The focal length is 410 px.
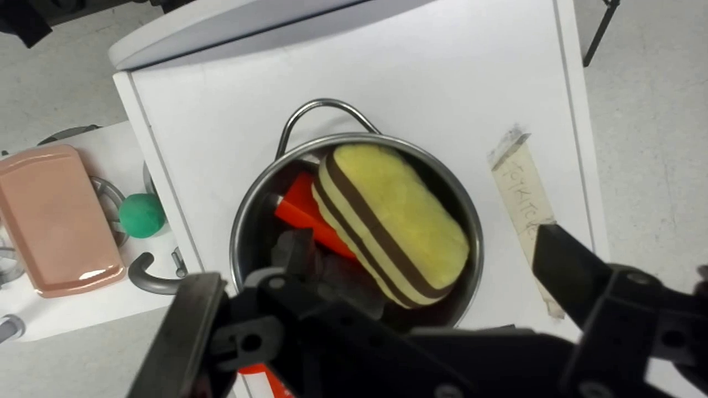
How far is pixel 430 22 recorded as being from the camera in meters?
0.225

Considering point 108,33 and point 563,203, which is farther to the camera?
point 108,33

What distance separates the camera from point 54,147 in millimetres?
589

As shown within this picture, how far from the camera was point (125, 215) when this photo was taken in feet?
1.901

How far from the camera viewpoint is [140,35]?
200mm

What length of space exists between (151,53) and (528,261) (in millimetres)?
250

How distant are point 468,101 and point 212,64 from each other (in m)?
0.148

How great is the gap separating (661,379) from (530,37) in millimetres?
1447

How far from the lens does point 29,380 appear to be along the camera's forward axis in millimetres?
1218

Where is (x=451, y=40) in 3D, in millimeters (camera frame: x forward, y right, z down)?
(227, 55, -89)

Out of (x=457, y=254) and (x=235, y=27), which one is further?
(x=235, y=27)

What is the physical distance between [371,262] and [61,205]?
606mm

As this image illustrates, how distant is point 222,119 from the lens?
0.238m

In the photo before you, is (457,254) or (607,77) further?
(607,77)

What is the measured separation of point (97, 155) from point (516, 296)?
0.618 m

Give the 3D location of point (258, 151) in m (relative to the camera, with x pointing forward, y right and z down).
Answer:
(0.241, -0.057, -0.029)

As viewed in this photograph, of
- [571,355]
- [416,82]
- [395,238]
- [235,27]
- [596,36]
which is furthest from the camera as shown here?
[596,36]

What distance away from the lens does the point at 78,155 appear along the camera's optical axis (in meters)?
0.588

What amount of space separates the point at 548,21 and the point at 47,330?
2.692ft

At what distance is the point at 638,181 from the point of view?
3.536 feet

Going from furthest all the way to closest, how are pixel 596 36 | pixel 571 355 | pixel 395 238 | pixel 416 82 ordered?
pixel 596 36 → pixel 416 82 → pixel 395 238 → pixel 571 355

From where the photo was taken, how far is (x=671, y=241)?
1.116 m

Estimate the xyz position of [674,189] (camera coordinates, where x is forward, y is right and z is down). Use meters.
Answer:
(1.082, 0.856, -0.026)
